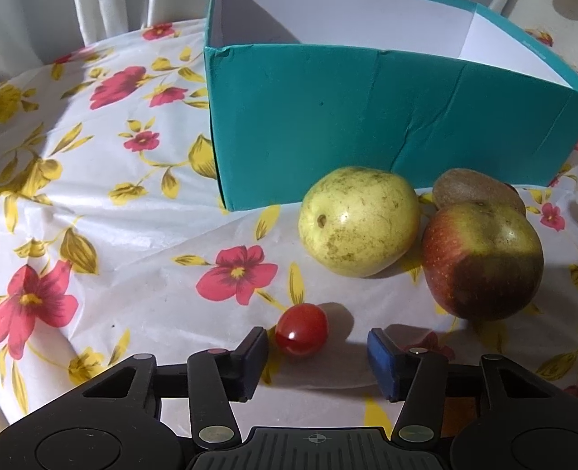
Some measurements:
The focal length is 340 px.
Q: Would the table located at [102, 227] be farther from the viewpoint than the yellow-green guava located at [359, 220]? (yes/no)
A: yes
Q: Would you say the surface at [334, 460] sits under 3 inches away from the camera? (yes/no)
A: yes
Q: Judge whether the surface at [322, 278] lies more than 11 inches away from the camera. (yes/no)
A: no
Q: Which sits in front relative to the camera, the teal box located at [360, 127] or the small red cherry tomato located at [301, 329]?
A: the small red cherry tomato
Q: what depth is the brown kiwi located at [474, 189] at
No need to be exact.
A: 19 centimetres
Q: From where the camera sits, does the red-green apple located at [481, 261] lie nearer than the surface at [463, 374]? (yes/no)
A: no
